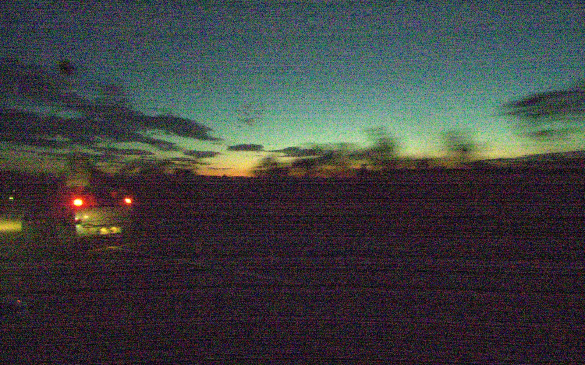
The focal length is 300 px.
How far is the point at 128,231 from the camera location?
295 inches

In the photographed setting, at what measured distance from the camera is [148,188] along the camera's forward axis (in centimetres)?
2962

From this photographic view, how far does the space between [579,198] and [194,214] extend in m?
18.7

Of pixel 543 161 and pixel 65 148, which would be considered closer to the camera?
pixel 543 161

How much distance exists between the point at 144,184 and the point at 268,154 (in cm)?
1580

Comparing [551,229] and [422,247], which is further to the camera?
[551,229]

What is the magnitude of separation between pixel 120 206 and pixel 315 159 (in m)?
13.3

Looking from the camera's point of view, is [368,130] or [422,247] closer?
[422,247]

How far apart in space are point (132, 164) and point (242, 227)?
25.8 m

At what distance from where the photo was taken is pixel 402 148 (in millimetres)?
17026

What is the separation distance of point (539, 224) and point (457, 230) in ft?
7.49

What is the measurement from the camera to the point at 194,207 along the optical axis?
19.0 metres

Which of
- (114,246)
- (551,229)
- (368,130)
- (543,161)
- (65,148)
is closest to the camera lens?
(114,246)

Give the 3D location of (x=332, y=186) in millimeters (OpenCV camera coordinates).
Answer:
(2433, -70, 18506)

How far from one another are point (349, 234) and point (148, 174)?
25462 mm

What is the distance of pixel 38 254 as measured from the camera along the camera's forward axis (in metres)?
7.02

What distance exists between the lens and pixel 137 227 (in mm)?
7724

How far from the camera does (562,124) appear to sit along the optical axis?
1305 centimetres

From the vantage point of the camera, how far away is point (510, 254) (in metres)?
7.11

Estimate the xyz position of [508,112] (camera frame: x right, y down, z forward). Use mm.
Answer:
(10254, -3473, 14190)

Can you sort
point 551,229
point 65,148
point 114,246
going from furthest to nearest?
point 65,148 → point 551,229 → point 114,246

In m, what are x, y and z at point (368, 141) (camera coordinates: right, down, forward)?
(4.40, -2.58, 17.38)

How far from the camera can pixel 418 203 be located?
15386mm
